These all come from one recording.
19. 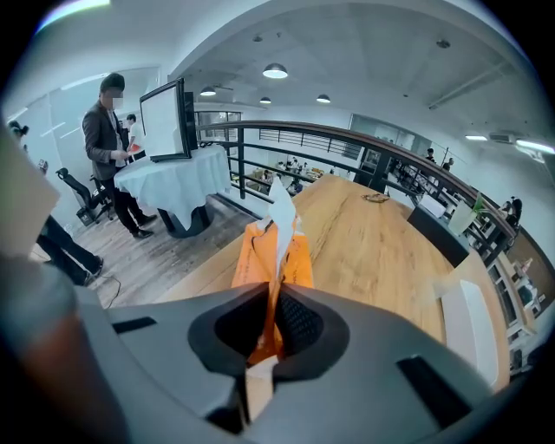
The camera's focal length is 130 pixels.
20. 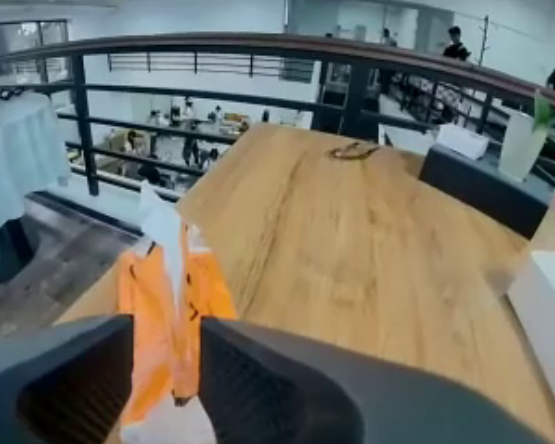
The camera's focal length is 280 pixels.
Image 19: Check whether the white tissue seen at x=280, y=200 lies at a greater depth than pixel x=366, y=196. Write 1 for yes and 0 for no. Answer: 0
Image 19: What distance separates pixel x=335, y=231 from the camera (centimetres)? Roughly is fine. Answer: around 28 centimetres
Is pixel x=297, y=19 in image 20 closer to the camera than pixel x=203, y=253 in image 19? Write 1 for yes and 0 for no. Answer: 0
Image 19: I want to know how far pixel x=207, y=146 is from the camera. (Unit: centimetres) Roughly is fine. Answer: around 110 centimetres
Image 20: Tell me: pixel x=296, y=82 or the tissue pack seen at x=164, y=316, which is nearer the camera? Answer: the tissue pack seen at x=164, y=316
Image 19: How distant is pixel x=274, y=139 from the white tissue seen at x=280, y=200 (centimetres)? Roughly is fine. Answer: around 718 centimetres
